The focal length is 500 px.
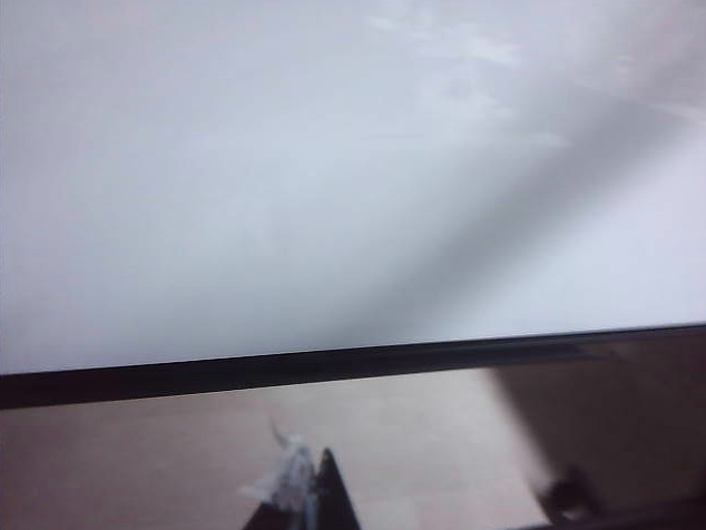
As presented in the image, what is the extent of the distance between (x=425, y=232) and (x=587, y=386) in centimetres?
136.0

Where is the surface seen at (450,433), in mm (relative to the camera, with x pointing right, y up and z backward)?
(265, -460, -1375)

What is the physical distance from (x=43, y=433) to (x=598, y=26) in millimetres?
1456

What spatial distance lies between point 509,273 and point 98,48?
37.7 centimetres

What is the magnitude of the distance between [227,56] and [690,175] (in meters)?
0.419

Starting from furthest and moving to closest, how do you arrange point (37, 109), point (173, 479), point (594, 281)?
point (173, 479) → point (594, 281) → point (37, 109)

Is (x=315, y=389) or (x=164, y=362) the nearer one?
(x=164, y=362)

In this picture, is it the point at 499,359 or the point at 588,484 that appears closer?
the point at 499,359

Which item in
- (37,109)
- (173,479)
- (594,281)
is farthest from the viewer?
(173,479)

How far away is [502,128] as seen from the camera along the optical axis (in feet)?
1.330

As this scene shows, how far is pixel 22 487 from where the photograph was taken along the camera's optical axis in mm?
1151

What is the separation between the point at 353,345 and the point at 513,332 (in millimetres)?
167

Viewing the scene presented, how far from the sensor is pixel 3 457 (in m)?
1.213

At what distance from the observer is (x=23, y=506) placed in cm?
111.0

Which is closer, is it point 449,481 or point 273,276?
point 273,276

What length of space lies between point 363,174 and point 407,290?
122 mm

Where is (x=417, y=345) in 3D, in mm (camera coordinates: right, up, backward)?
(63, -80, -497)

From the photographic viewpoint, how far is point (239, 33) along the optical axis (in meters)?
0.343

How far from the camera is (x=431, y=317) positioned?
0.487m

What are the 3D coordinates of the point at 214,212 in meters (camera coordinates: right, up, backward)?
(-0.109, 0.042, -0.401)

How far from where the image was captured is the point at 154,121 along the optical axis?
1.190ft

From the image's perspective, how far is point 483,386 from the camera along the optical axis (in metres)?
1.542

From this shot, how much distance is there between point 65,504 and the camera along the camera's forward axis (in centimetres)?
112.5
